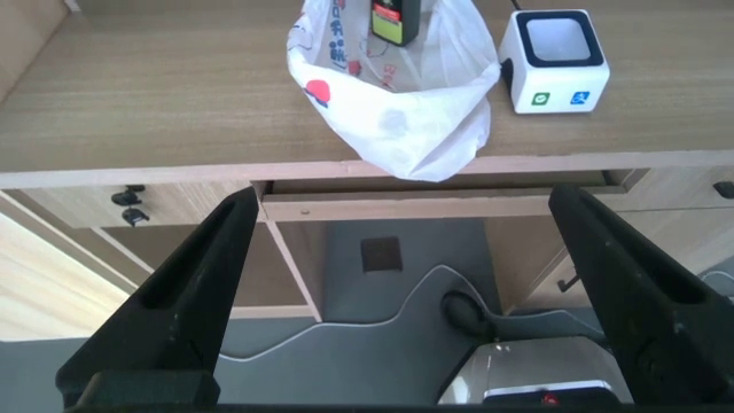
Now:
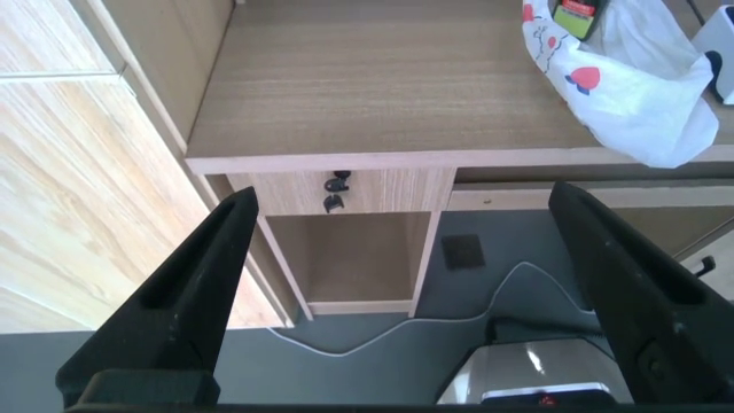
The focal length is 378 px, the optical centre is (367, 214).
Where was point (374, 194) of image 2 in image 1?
[184, 206]
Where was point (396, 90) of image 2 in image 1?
[191, 101]
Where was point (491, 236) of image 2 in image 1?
[412, 239]
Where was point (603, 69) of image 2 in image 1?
[331, 82]
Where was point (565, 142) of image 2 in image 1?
[340, 154]
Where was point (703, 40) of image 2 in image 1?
[506, 47]
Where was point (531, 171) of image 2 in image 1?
[345, 181]
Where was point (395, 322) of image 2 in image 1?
[302, 327]
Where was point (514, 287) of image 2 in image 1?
[428, 290]
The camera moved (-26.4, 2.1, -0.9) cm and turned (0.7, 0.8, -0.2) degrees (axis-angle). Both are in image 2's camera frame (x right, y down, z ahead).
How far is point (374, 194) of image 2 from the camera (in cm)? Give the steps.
Same point in image 1: (184, 206)
Lens distortion: small
Without the rotation = (184, 206) rotated by (-0.7, -0.8, 0.2) degrees = (177, 210)
Disparity in x = 177 − 374 = -197 px
Pixels from centre = 177 − 367 = -190 px
Depth = (focal length × move right − pixels from centre × move ahead) ÷ disparity = (378 × (-26.4) − (-190) × (-0.9)) ÷ (-197) = (-9979.2 − 171) ÷ (-197) = -10150.2 ÷ (-197) = 51.5 cm
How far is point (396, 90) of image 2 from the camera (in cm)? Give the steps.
Same point in image 1: (191, 101)
Lens distortion: small
Without the rotation = (191, 101) rotated by (-0.7, -0.8, 0.2) degrees = (186, 105)
Disparity in x = 186 − 396 = -210 px
Pixels from centre = 186 − 367 = -181 px
Depth = (focal length × move right − pixels from centre × move ahead) ÷ disparity = (378 × (-26.4) − (-181) × (-0.9)) ÷ (-210) = (-9979.2 − 162.9) ÷ (-210) = -10142.1 ÷ (-210) = 48.3 cm
